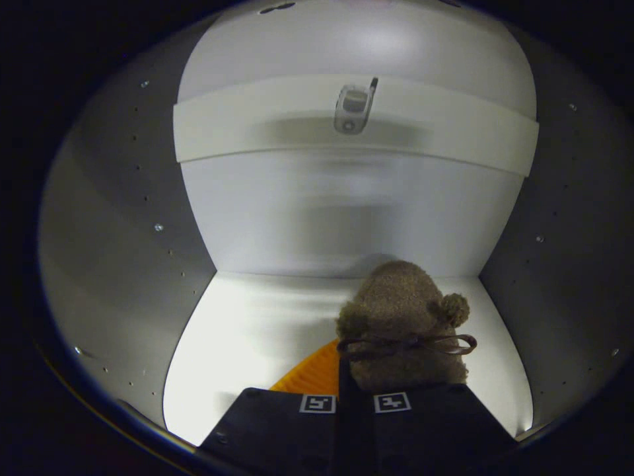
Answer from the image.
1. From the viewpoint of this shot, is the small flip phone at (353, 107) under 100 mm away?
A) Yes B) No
B
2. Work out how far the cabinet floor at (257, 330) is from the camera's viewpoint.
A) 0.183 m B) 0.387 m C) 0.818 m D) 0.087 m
A
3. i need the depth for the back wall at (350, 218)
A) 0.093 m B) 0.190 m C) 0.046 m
B
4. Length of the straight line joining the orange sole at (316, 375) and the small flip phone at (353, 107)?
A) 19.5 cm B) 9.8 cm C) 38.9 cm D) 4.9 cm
A
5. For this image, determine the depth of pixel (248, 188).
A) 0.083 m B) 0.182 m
B
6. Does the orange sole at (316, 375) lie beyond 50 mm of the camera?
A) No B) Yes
B
